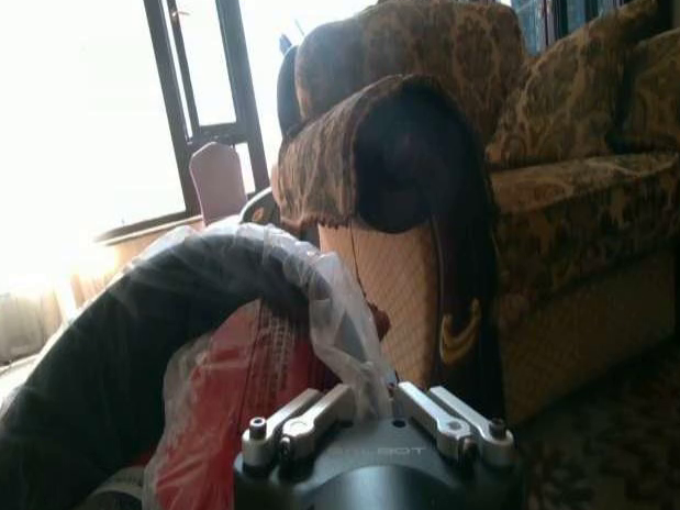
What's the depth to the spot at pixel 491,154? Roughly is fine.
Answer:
Roughly 128 cm from the viewpoint.
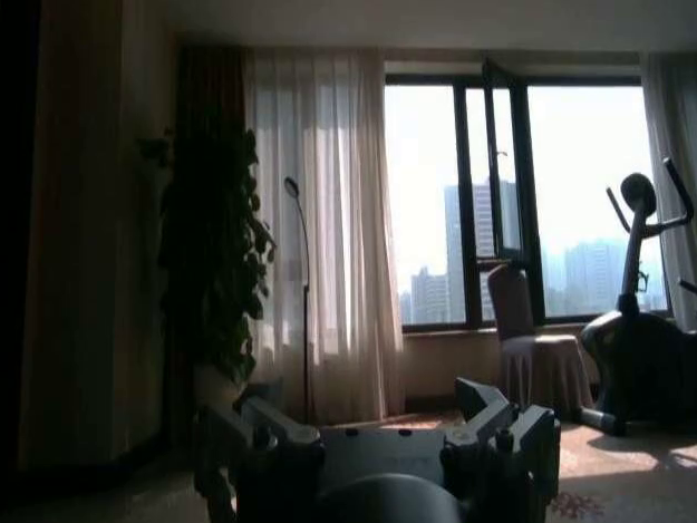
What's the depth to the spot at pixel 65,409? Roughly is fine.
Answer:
Roughly 186 cm from the viewpoint.
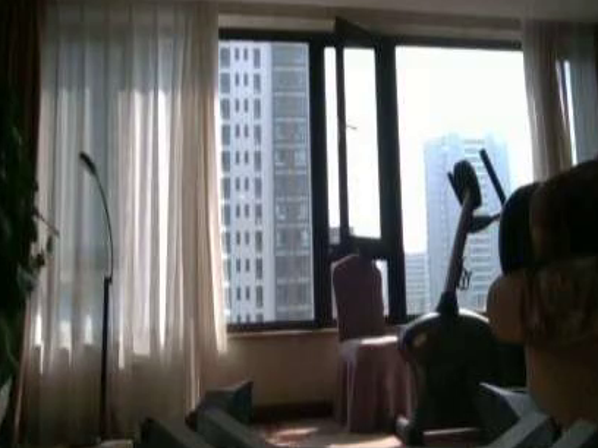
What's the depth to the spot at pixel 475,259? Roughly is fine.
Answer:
Roughly 378 cm from the viewpoint.
